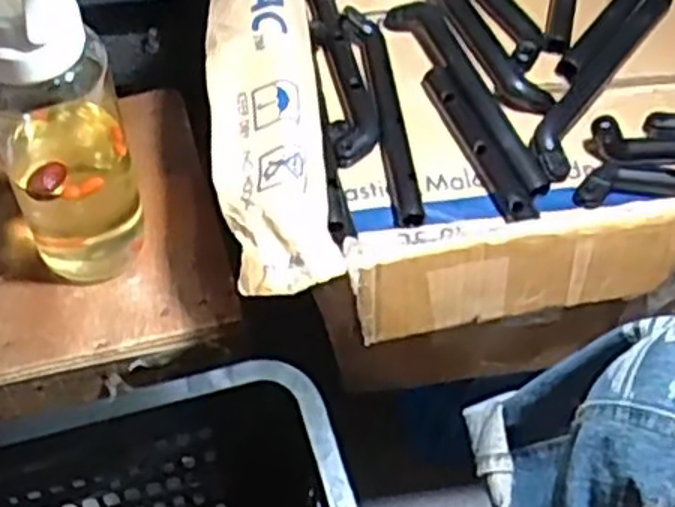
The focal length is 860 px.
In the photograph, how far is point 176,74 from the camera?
39.79 inches

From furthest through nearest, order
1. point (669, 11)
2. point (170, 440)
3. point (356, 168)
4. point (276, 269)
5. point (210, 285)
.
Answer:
point (669, 11) → point (356, 168) → point (210, 285) → point (170, 440) → point (276, 269)

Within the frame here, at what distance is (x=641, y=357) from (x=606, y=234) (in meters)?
0.139

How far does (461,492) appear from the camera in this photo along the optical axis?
0.840 metres

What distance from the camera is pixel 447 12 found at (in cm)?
84.8

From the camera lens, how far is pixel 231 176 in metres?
0.589

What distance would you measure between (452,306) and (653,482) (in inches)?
7.26

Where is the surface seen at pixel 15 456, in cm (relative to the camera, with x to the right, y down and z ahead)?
(-21.4, 13.5, 54.8)

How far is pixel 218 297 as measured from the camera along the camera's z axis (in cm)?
67.6

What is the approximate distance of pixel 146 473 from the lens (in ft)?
2.101

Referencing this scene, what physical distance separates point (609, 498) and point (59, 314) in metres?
0.413

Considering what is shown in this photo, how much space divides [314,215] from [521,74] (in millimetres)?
335

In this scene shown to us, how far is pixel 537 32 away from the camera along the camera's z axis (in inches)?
32.76

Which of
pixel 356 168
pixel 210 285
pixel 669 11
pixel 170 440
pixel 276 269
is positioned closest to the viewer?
pixel 276 269

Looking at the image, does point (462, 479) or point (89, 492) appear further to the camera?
point (462, 479)

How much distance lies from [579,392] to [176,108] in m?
0.438

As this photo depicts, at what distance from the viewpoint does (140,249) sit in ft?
2.244

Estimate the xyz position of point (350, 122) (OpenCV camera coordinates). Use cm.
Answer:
(1.0, -11.5, 77.1)

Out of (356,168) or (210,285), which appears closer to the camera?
(210,285)

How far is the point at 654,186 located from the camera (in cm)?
75.6

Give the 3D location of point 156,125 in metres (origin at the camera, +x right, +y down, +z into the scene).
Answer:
(-0.162, -0.115, 0.763)

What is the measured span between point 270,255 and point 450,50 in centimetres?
35.6

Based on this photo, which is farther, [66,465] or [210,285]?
[210,285]
